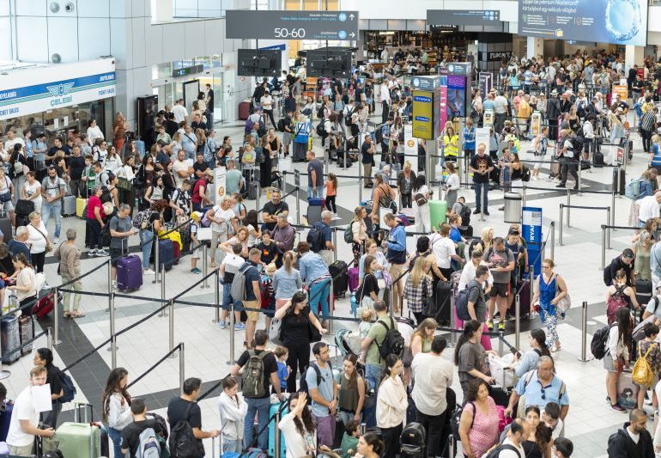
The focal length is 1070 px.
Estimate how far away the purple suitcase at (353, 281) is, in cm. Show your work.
Edge pixels: (352, 266), (354, 291)
Physical size: about 36.6 cm
Size in the image = sqrt((354 - 352)^2 + (291 - 266)^2) = 25 px
Distance from the camera = focal length * physical size / size in the image = 1070 * 36.6 / 25 = 1566.5 cm
